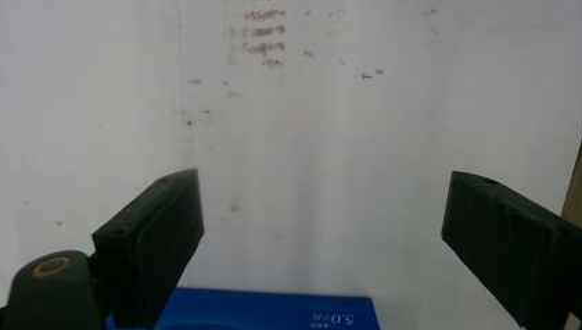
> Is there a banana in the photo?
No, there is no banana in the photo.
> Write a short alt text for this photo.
A gripper's open black jaws above a marked white surface, with part of a blue object at the bottom edge.
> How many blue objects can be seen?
One.
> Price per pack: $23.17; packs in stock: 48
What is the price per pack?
The price per pack is $23.17.
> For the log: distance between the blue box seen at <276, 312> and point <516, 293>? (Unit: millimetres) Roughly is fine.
205 mm
